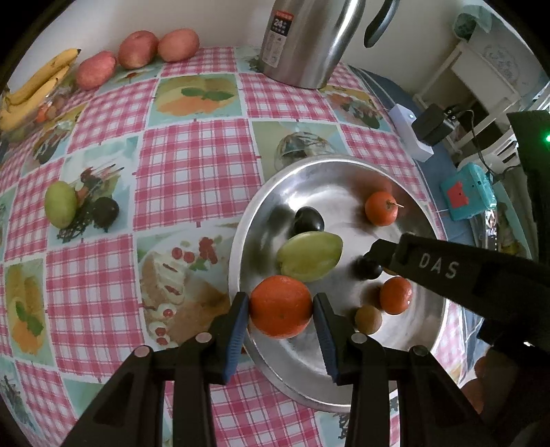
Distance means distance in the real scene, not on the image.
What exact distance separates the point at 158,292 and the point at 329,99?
33.3 cm

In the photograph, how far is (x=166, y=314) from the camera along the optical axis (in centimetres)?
14.0

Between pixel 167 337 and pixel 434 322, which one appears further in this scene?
pixel 434 322

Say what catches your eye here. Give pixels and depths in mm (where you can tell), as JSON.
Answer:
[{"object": "green fruit", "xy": [61, 204]}, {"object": "steel bowl", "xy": [318, 387], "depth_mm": 132}, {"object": "green mango", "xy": [309, 256], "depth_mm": 147}, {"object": "steel thermos jug", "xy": [309, 41]}, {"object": "dark fruit", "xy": [105, 212], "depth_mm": 131}]

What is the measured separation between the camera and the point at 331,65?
23.0cm

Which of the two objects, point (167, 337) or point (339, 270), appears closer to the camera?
point (167, 337)

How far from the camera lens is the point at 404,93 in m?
0.384

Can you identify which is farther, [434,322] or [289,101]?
[289,101]

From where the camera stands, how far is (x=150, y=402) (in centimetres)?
4.3

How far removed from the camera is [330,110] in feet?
0.825

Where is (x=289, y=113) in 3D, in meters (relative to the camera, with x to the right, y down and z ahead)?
(0.013, -0.160, 0.228)

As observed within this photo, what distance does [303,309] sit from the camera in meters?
0.108

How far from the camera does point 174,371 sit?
59 millimetres

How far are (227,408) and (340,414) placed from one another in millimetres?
104

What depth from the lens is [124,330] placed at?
12.5 cm

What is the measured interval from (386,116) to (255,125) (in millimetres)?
251

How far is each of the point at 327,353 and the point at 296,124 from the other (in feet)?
0.779

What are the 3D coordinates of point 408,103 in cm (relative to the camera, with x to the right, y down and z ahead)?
(32.3, -34.4, 36.6)
